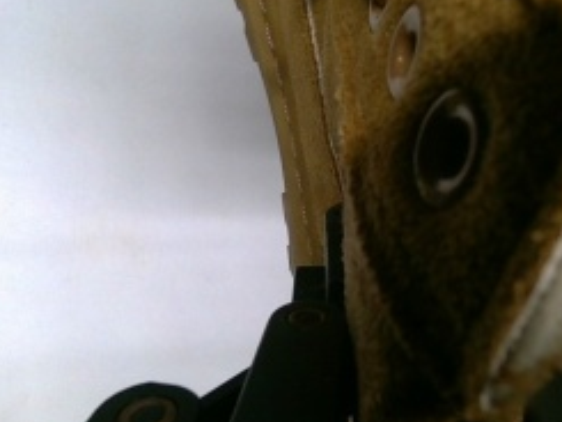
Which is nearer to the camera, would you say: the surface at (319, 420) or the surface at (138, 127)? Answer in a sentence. That's the surface at (319, 420).
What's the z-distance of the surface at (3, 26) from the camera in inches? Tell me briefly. Depth: 11.7 inches.
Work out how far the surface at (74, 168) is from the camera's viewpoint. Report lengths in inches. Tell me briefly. Roughly 12.1 inches.
